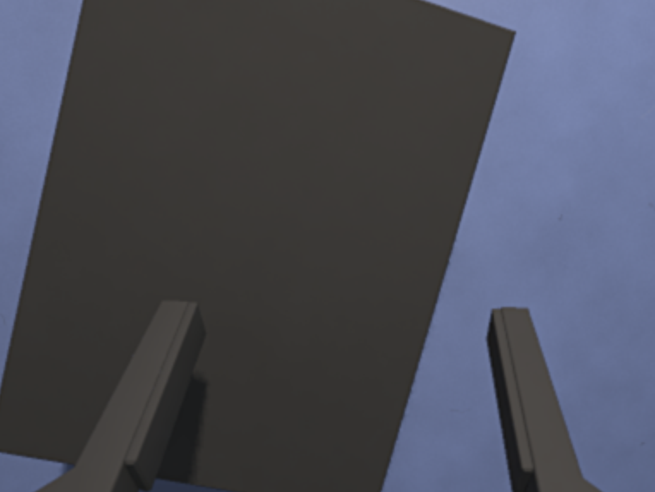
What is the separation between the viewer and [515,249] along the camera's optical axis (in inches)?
8.70

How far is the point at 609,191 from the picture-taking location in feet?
0.715

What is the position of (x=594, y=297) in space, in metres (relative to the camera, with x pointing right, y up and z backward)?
(0.116, -0.022, -0.226)

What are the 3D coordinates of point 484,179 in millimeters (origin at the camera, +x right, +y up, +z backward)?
(65, 27, -216)

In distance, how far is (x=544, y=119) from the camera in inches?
8.36

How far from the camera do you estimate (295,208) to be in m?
0.151

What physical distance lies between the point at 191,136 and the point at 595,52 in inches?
6.48

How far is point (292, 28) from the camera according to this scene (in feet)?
0.470

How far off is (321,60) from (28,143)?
0.408 feet

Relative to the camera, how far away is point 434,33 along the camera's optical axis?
0.144 m

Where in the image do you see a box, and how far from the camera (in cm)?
(247,206), 15.1 cm

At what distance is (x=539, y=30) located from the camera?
20.6 centimetres

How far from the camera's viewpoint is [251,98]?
146 millimetres
